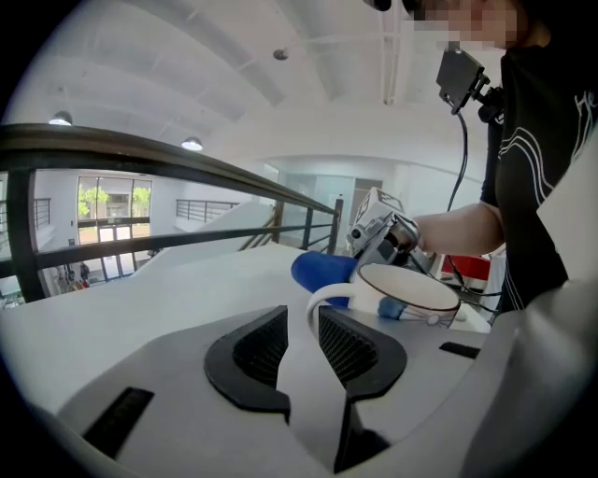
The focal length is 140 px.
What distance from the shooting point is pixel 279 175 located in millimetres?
5040

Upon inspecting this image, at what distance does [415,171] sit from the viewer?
2.165m

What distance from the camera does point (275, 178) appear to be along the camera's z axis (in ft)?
16.168

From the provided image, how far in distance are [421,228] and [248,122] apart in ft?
16.669

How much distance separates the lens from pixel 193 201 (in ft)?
15.944

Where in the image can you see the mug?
[412,298]

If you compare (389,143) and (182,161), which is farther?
(389,143)

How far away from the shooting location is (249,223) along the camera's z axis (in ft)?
8.691

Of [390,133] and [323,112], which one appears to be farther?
[323,112]

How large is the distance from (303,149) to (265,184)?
292.9 cm

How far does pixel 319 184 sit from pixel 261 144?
94.49 inches

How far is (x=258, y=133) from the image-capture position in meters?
3.319

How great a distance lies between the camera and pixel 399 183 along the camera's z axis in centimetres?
297.4

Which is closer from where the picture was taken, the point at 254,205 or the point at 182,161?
the point at 182,161

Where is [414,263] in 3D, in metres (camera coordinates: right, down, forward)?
(0.174, 0.040, 0.188)

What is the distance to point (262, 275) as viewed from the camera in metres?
0.290

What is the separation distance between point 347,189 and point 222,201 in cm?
421.1

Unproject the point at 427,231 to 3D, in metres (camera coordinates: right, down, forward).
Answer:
(0.218, -0.011, 0.203)
